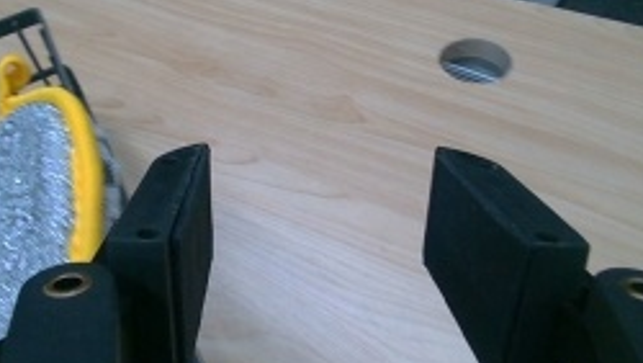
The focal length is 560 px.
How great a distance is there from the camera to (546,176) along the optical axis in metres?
0.343

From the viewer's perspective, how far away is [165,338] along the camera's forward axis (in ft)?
0.249

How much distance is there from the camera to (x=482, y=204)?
0.088m

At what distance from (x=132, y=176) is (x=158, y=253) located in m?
0.300

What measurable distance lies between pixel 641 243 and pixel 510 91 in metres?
0.129

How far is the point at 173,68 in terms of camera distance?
0.421 metres

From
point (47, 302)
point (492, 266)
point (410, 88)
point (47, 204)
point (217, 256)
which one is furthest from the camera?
point (410, 88)

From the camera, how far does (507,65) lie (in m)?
0.408

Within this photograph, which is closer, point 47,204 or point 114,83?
point 47,204

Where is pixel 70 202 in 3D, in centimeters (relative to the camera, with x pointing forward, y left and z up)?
(18.7, 8.7, -0.7)

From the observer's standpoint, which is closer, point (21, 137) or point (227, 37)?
point (21, 137)

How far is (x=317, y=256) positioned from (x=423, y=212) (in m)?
0.067

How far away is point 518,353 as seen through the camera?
81 millimetres

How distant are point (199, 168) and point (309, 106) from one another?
0.296 meters

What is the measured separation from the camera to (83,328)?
0.060 m

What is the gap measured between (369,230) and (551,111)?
153 mm

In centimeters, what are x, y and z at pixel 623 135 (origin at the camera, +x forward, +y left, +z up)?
(36.2, -18.6, 2.9)

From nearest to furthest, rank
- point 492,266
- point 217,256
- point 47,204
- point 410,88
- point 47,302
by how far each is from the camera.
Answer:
point 47,302 < point 492,266 < point 47,204 < point 217,256 < point 410,88

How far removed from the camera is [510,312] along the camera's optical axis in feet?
0.262

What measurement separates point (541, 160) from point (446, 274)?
27.4 cm

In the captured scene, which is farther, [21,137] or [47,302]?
[21,137]

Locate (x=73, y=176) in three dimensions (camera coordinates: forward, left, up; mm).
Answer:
(191, 88, 2)

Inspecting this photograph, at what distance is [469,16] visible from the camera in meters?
0.445
